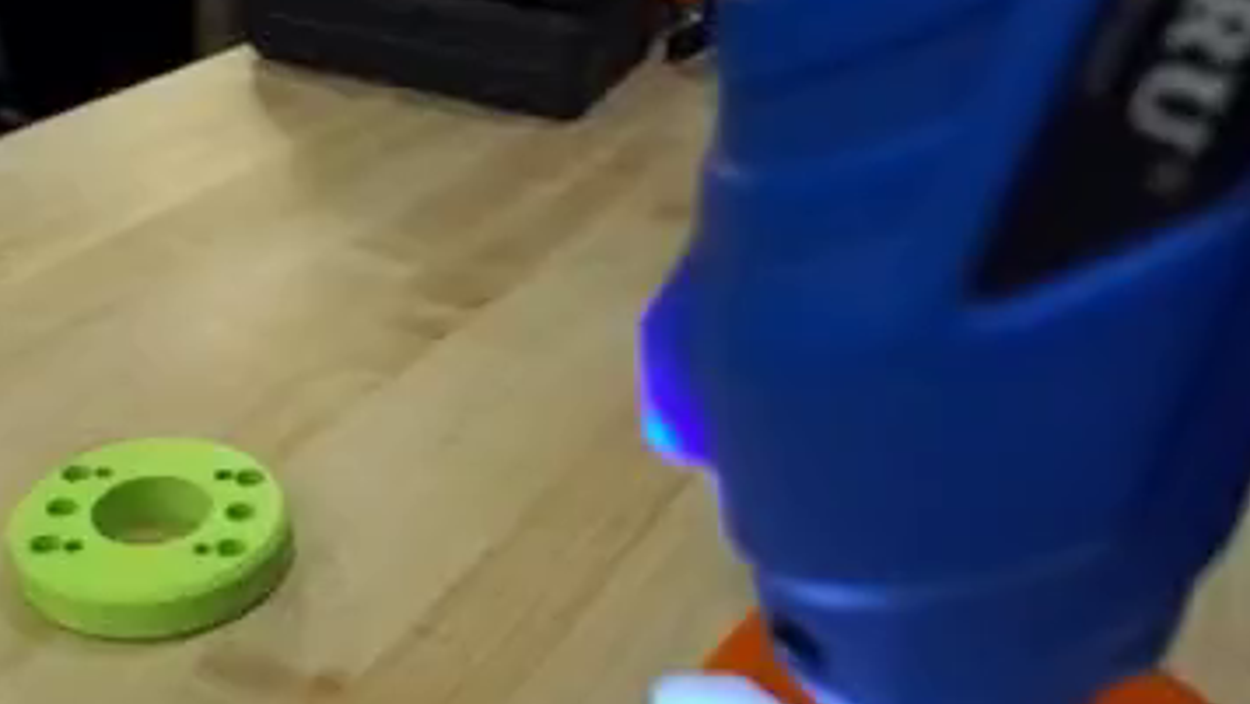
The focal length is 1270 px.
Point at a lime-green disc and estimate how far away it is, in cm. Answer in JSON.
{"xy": [152, 534], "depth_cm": 44.1}
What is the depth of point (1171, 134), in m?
0.096
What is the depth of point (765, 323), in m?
0.113
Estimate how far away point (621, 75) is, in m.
0.851
